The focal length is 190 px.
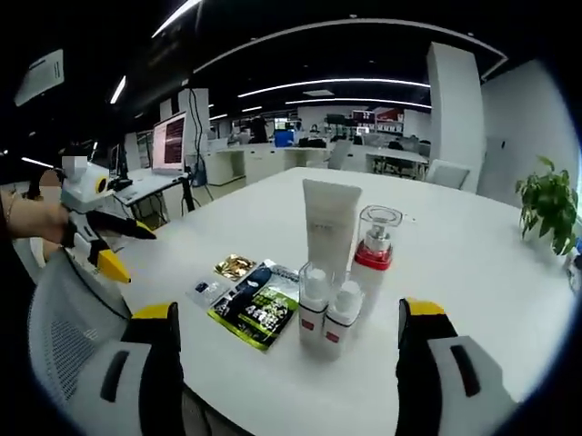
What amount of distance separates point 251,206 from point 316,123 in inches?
224.93

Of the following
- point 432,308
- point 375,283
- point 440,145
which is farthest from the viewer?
point 440,145

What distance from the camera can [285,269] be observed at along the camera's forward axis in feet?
1.155

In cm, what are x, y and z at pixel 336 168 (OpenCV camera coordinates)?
(53.7, -57.4, 208.8)

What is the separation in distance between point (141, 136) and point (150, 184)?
5.271m

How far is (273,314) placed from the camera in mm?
254

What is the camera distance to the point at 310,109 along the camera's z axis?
5.317 metres

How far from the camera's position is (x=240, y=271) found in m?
0.356

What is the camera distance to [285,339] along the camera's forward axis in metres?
0.219

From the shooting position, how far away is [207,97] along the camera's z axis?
13.159 ft

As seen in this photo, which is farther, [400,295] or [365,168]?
[365,168]

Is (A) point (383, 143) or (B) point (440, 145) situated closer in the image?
(B) point (440, 145)

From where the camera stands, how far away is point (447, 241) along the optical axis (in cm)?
38.0

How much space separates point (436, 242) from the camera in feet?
1.260

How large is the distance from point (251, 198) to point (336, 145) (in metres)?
1.861

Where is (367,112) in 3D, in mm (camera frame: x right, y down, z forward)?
(2189, -2959, 4405)

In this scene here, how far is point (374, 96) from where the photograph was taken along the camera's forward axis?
14.743 ft

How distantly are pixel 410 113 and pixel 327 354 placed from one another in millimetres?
6528

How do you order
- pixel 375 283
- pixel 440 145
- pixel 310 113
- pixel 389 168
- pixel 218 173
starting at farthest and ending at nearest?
pixel 310 113 → pixel 218 173 → pixel 389 168 → pixel 440 145 → pixel 375 283

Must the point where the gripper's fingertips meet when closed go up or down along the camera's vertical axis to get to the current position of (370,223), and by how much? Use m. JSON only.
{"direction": "up", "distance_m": 0.051}

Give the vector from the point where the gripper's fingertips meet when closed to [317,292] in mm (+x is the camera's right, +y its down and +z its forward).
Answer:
(15, 11, 37)

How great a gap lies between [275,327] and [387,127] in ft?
20.620

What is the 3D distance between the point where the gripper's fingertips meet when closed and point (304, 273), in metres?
0.040

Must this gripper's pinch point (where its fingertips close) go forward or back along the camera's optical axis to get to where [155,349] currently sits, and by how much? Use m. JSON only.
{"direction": "back", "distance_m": 0.077}

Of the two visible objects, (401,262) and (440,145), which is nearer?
(401,262)

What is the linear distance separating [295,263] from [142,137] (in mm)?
5833

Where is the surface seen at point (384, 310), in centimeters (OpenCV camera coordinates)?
(14.6, 14.0, 24.4)
